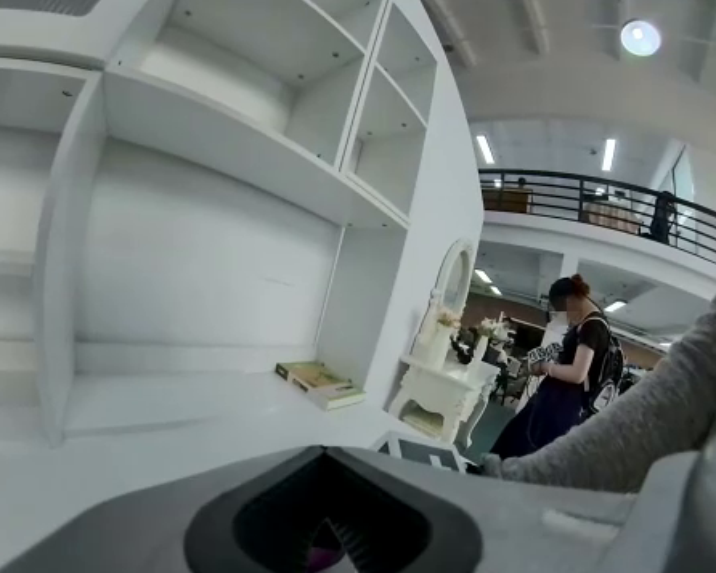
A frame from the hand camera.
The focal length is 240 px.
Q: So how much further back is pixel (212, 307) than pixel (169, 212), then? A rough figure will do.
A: About 11 centimeters further away.
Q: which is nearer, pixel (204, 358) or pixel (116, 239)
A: Looks like pixel (116, 239).
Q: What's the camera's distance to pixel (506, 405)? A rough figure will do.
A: 369 centimeters or so.
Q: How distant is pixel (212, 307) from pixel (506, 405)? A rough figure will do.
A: It's about 479 centimeters.
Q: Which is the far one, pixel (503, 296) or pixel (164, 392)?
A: Pixel (503, 296) is the more distant one.
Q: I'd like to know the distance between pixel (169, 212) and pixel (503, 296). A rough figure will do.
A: The distance is about 642 centimeters.
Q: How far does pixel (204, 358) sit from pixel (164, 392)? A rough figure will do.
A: Approximately 15 centimeters.
